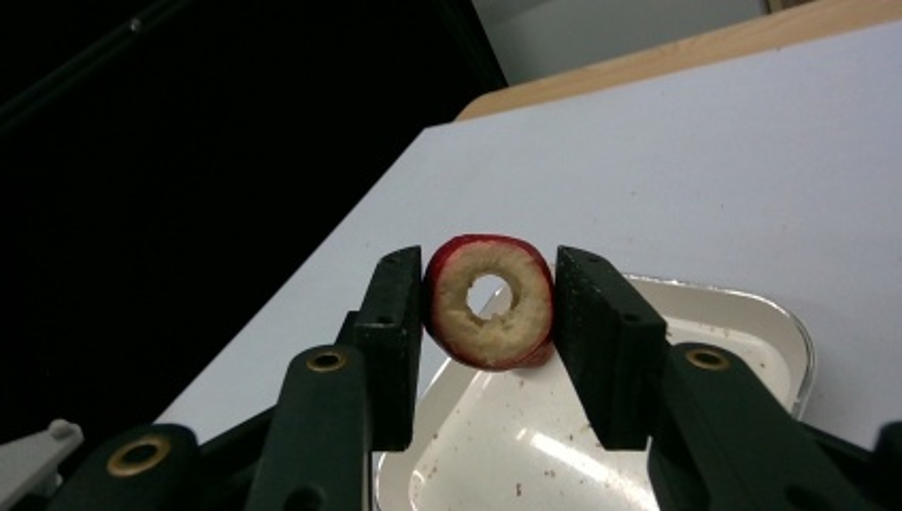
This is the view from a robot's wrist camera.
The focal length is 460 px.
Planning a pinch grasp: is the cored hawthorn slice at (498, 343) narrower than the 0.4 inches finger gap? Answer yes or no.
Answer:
no
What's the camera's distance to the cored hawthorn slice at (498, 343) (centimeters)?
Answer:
It's 8.1 centimeters away.
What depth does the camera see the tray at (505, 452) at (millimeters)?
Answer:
It's roughly 207 millimeters from the lens.
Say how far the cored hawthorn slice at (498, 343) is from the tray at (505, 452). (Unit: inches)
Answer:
The distance is about 5.8 inches.
